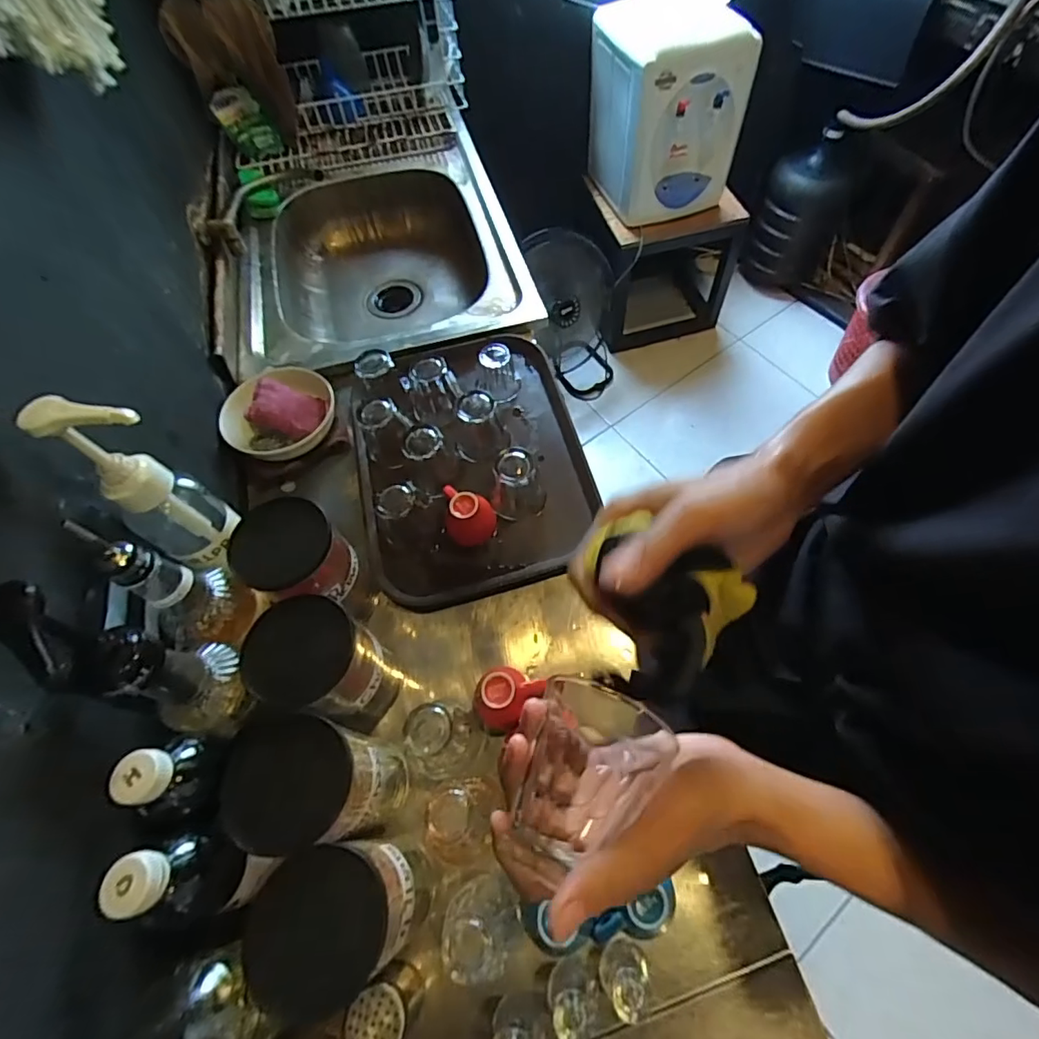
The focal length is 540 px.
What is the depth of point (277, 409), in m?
0.714
